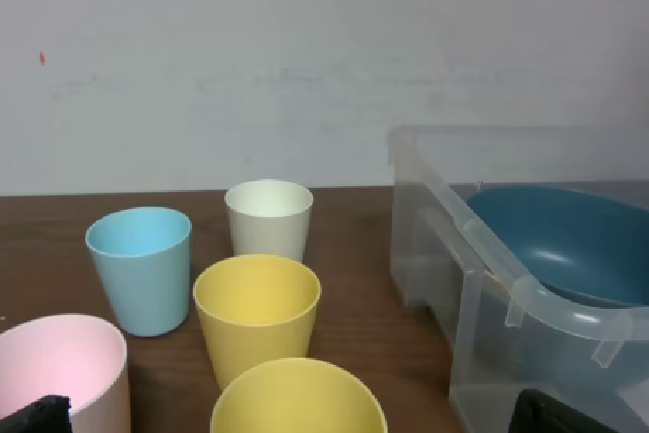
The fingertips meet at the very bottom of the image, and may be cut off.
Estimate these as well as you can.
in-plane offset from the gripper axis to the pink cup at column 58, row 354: Left 0.127 meters / down 0.093 meters.
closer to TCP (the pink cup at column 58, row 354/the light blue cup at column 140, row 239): The pink cup.
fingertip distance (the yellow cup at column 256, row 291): 0.224 meters.
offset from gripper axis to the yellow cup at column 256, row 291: Left 0.018 meters / down 0.091 meters.
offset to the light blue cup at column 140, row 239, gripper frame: Left 0.113 meters / down 0.077 meters / forward 0.262 meters.
